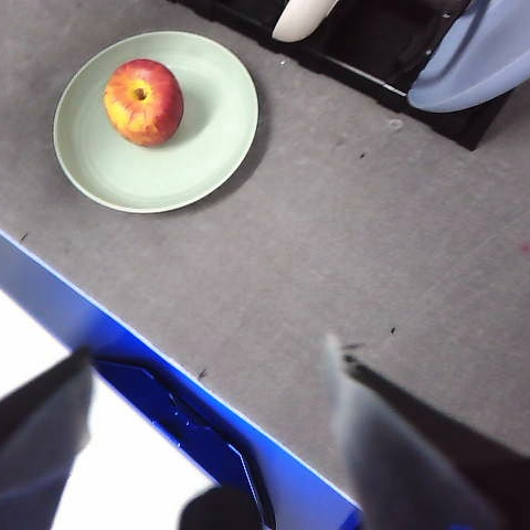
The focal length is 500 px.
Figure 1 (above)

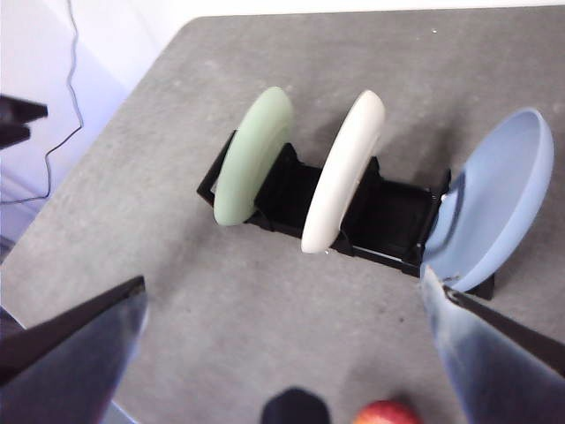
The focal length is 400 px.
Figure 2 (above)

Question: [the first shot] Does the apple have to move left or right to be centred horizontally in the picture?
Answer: Right

